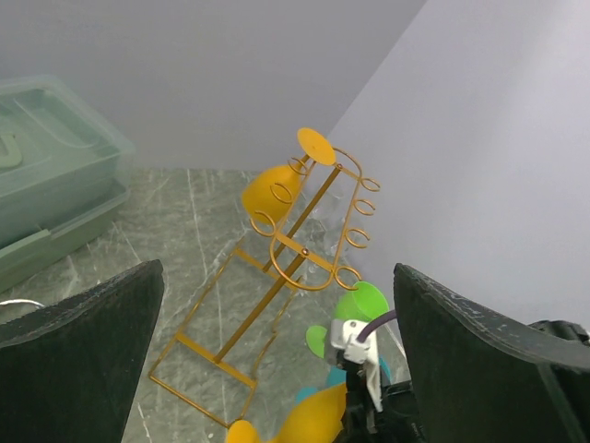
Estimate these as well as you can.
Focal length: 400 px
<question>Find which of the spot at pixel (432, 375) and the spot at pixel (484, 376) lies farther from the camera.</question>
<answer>spot at pixel (432, 375)</answer>
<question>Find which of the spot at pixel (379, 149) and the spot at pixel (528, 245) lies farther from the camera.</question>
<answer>spot at pixel (379, 149)</answer>
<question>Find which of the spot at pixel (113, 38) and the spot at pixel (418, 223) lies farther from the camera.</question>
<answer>spot at pixel (418, 223)</answer>
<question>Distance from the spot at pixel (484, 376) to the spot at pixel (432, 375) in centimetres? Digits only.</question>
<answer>3.0</answer>
